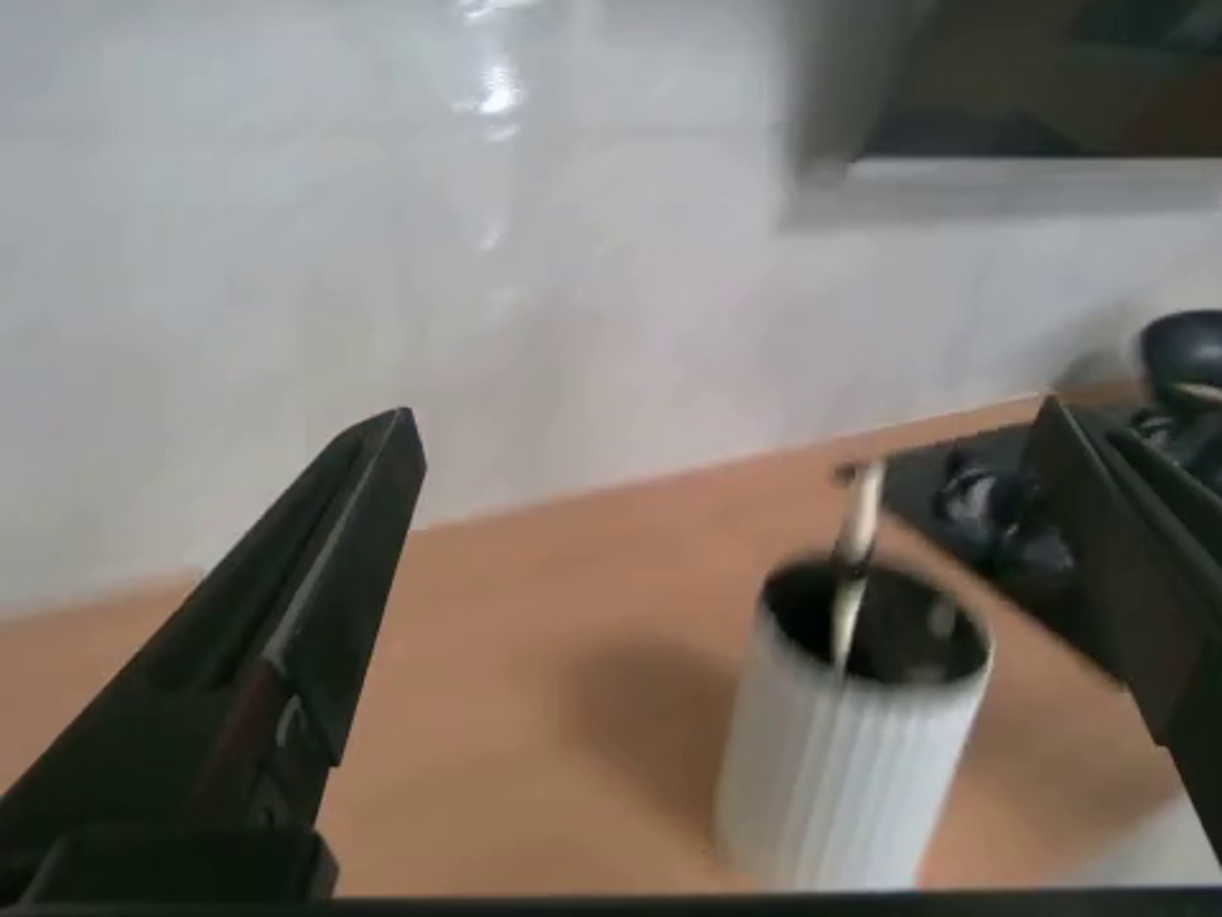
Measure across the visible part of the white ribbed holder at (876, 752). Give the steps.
True size: about 13.9 cm
Opposite edges: (734, 718), (955, 771)
Size in pixels = sqrt((955 - 734)^2 + (771 - 718)^2) = 227 px
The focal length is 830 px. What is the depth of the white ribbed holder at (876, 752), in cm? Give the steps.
Distance from the camera = focal length * true size / size in pixels = 830 * 13.9 / 227 = 50.8 cm
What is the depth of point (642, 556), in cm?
86.4
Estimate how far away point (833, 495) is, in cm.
102.6
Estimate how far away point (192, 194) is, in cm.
64.9
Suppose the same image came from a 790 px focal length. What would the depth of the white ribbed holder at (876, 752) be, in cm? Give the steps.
Distance from the camera = focal length * true size / size in pixels = 790 * 13.9 / 227 = 48.4 cm
